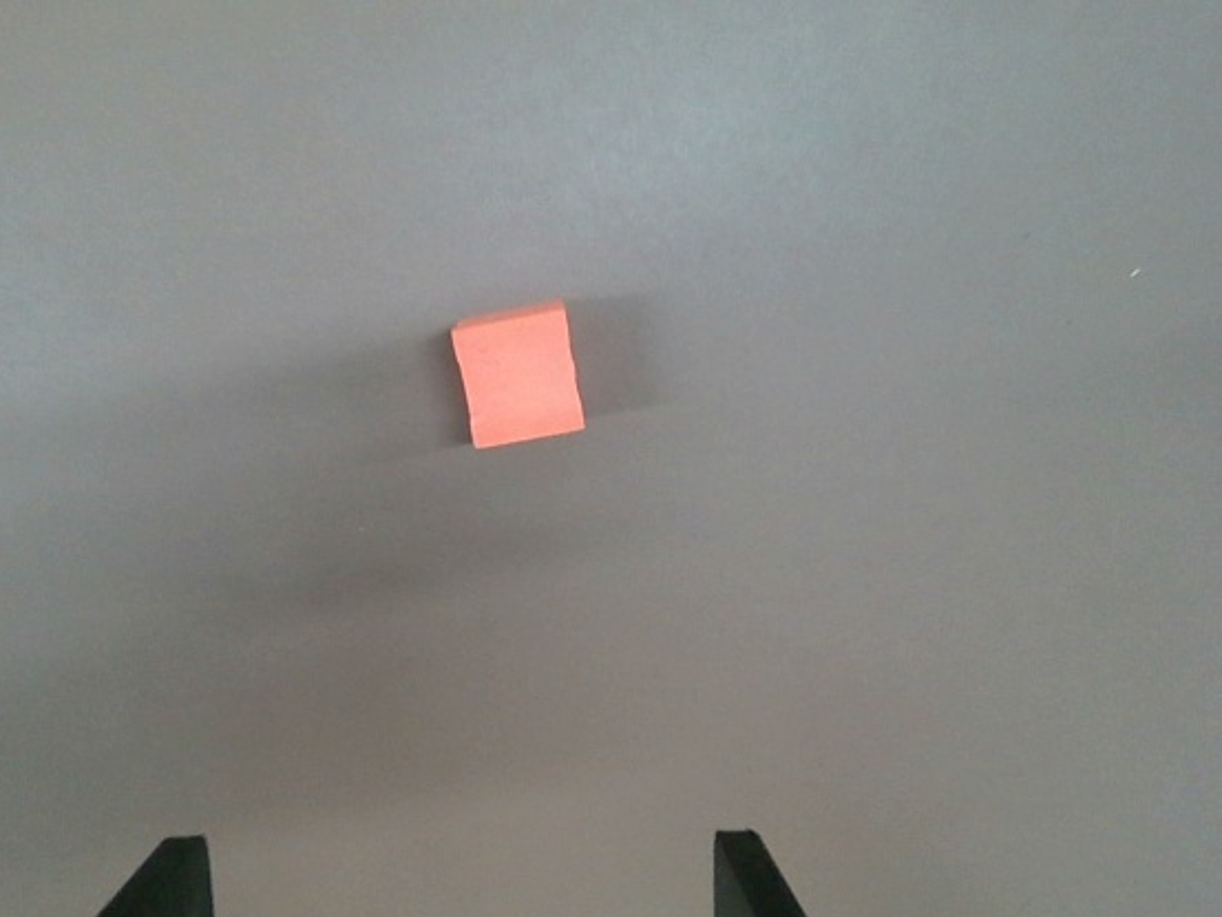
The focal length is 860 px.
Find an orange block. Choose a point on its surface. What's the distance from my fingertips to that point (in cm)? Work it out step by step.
Where the fingertips would meet: at (464, 845), depth ≈ 16.4 cm
Orange block: at (511, 354), depth ≈ 44.5 cm
Forward = object depth - fingertip depth = 44.5 - 16.4 = 28.1 cm
Right of the fingertips ≈ 0.6 cm
Down from the fingertips ≈ -15.3 cm
Distance = sqrt(forward^2 + right^2 + down^2) = sqrt(28.1^2 + 0.6^2 + (-15.3)^2) = 32.0 cm
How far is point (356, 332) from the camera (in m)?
0.495
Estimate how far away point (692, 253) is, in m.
0.476
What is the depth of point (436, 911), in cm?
63.4
